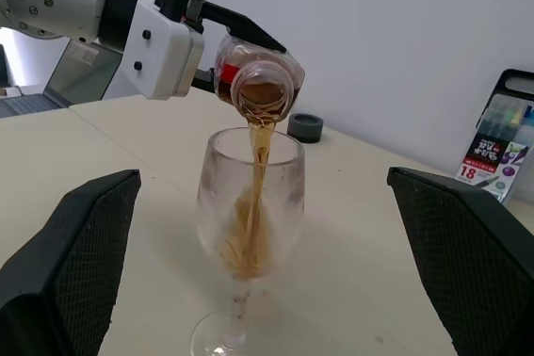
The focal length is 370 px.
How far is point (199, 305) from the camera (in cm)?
31.1
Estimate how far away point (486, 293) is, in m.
0.07
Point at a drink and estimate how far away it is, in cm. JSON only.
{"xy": [255, 202], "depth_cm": 21.8}
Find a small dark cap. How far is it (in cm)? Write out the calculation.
Location: (304, 127)
Edge pixels: (287, 125), (321, 131)
Apparent size = √((321 − 287)² + (131 − 125)²) = 35 px
Real size ≈ 6.0 cm
Depth = focal length × real size ÷ apparent size = 370 × 6.0 ÷ 35 = 63.4 cm
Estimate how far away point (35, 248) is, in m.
0.06
